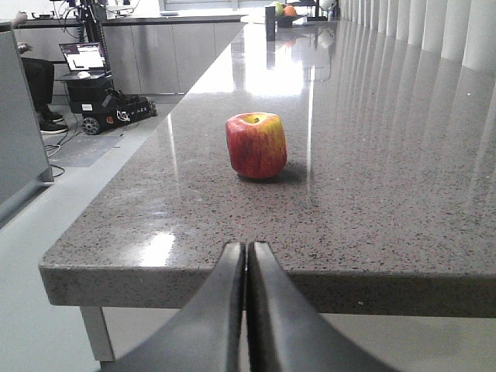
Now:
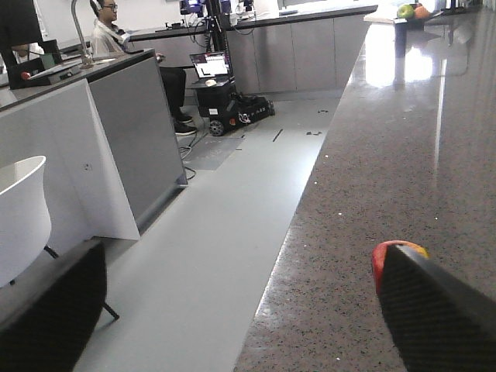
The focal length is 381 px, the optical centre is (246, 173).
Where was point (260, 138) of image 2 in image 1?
[141, 136]
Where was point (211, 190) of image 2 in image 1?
[82, 186]
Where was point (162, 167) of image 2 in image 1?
[20, 159]
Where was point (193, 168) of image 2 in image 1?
[61, 166]
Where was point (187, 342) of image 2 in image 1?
[45, 343]
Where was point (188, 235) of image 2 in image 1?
[52, 232]
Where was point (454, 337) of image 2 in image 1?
on the gripper
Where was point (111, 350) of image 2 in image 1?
out of view
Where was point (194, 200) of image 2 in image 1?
[62, 197]
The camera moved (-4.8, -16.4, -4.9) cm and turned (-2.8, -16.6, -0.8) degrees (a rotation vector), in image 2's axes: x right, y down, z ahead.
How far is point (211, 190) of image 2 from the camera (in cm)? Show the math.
Same point in image 1: (82, 186)
Lens distortion: small
Without the rotation = (82, 186) rotated by (2.8, 16.6, 0.8) degrees = (201, 166)
Shift in y = 166 - 190 = -24 px
Pixels from centre = 166 - 173 = -7 px
Depth = (focal length * move down - pixels from centre * move ahead) / shift = (381 * (-16.4) - (-7) * (-4.9)) / (-24) = (-6248.4 - 34.3) / (-24) = -6282.7 / (-24) = 261.8 cm
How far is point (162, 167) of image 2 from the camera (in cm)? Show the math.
Same point in image 1: (20, 159)
Lens distortion: small
Without the rotation = (20, 159) rotated by (2.8, 16.6, 0.8) degrees = (150, 141)
Shift in y = 141 - 167 = -26 px
Pixels from centre = 141 - 173 = -32 px
Depth = (focal length * move down - pixels from centre * move ahead) / shift = (381 * (-16.4) - (-32) * (-4.9)) / (-26) = (-6248.4 - 156.8) / (-26) = -6405.2 / (-26) = 246.4 cm
